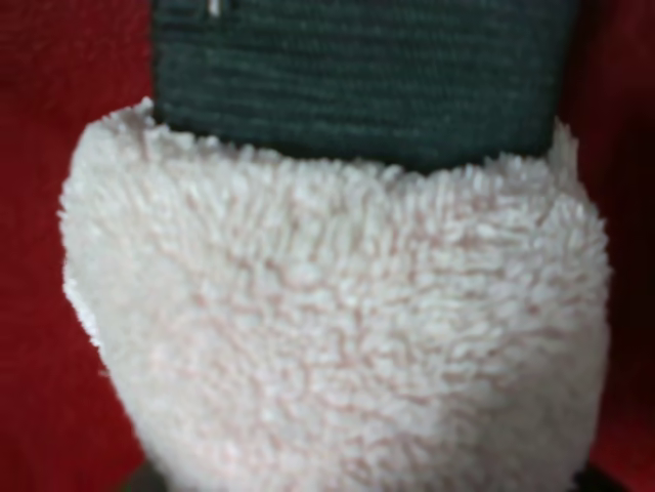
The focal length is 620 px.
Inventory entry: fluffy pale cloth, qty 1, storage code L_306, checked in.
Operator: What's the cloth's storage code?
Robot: The cloth's storage code is L_306.
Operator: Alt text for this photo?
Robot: A fluffy whitish cloth below a dark ribbed piece, against a red background.
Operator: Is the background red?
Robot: Yes, the background is red.
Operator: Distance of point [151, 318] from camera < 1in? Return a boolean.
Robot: false
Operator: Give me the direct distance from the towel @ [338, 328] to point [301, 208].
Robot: 0.5in
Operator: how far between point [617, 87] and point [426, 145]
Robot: 1.7in
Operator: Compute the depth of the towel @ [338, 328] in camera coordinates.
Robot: 2.6in
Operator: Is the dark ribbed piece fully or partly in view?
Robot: Partly in view
